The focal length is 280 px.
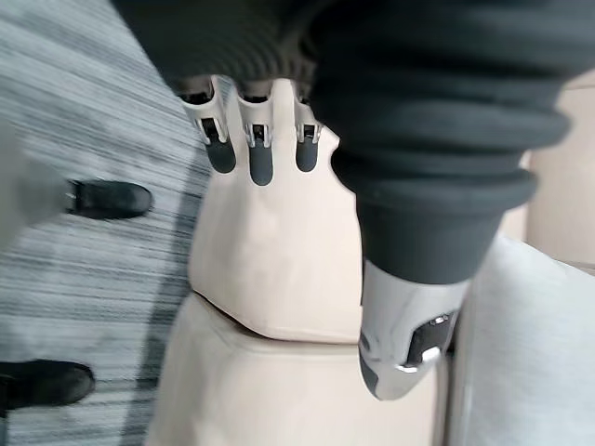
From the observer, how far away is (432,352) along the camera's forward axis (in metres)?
0.078

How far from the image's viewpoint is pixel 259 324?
12.23 inches

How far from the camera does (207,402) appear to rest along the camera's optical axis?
1.045 feet

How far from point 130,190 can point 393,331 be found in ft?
1.915

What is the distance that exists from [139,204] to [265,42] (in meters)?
0.564

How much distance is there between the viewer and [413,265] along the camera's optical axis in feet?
0.207

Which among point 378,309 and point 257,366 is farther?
point 257,366

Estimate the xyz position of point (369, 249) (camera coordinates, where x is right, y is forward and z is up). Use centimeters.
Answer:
(1.6, 6.9, -0.5)

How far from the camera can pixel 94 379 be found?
497 mm

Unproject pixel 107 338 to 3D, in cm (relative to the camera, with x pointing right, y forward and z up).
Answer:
(-35.8, 51.0, -19.6)

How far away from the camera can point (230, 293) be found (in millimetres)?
339

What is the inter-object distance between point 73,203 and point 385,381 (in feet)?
1.957

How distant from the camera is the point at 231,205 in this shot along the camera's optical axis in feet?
1.221

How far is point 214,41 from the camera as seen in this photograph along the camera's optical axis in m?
0.065

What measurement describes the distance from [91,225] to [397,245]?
59.7cm

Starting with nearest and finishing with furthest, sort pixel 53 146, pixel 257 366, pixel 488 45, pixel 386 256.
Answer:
1. pixel 488 45
2. pixel 386 256
3. pixel 257 366
4. pixel 53 146

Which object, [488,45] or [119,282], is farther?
[119,282]
